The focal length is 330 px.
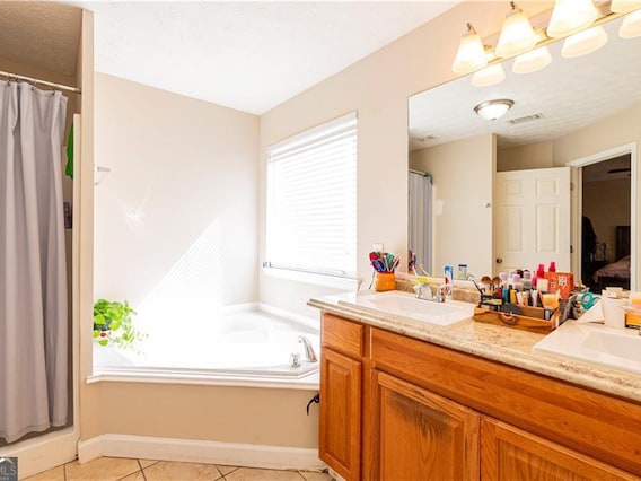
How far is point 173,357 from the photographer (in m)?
2.34

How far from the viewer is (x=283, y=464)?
1.70 meters

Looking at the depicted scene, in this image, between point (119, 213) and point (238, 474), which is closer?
point (238, 474)

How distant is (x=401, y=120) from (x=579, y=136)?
0.85 m

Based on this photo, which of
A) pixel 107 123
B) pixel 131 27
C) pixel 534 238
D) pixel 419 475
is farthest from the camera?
pixel 107 123

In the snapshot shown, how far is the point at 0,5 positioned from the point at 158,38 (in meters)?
0.73

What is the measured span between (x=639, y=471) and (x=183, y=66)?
2.79 metres

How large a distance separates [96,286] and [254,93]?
74.1 inches

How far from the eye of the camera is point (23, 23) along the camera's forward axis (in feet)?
5.70

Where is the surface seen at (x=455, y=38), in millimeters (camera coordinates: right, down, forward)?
(679, -1020, 1708)

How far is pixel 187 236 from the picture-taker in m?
2.72

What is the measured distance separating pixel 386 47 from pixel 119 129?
194cm

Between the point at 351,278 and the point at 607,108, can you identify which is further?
the point at 351,278

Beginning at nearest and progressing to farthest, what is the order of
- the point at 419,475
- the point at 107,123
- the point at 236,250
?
the point at 419,475
the point at 107,123
the point at 236,250

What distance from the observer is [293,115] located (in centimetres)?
274

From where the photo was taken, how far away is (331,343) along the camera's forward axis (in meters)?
1.56

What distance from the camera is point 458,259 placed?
5.78 feet

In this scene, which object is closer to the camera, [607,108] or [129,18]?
[607,108]

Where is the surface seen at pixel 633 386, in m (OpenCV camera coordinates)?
(0.71, 0.33, 0.78)

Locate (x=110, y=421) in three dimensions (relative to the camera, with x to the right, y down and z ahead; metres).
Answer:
(-1.14, 0.98, 1.75)

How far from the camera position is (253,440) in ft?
5.63

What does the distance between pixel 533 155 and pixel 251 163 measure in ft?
7.47

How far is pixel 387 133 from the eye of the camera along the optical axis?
80.2 inches
